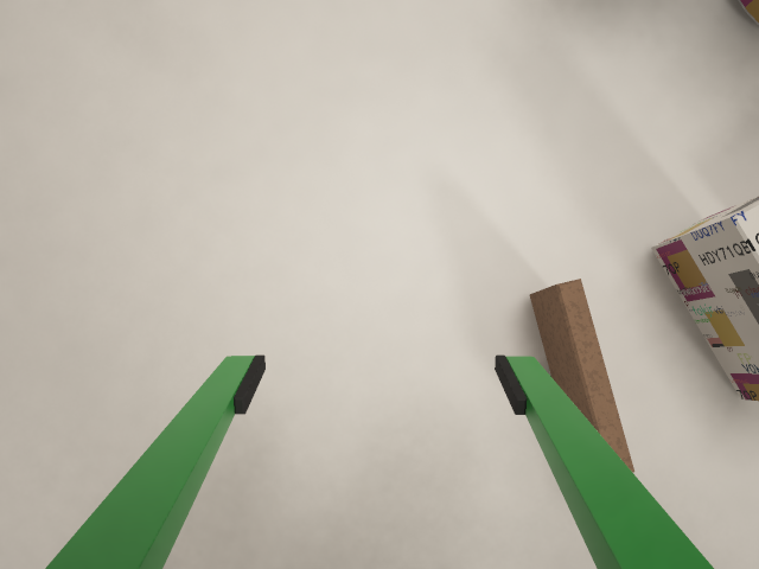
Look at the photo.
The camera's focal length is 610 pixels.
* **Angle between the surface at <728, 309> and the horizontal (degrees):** 90
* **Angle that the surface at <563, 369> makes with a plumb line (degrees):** 0
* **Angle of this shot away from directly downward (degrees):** 8
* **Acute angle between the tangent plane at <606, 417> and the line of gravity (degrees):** 90
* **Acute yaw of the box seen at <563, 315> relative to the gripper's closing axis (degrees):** 76
